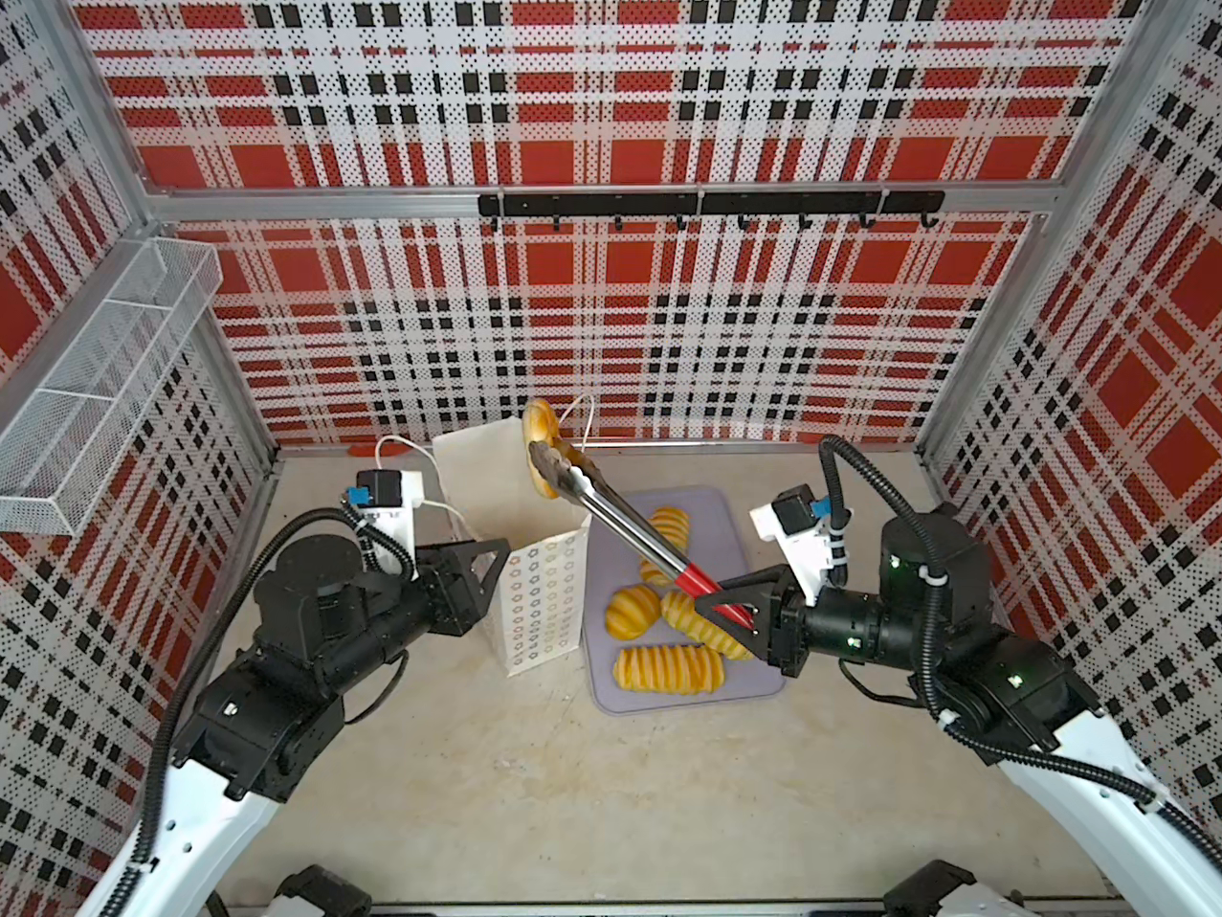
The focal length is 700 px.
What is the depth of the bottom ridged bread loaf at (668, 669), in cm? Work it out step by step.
Physical size ≈ 14.9 cm
Endpoints: (612, 669), (725, 669)
Apparent size = 725 − 612 = 113 px
Distance = focal length × physical size ÷ apparent size = 700 × 14.9 ÷ 113 = 92.3 cm
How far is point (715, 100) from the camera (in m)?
0.838
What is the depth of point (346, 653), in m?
0.522
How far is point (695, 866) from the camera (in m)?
0.810
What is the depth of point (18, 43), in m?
0.727
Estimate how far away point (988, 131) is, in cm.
86.4
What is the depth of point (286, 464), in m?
1.220
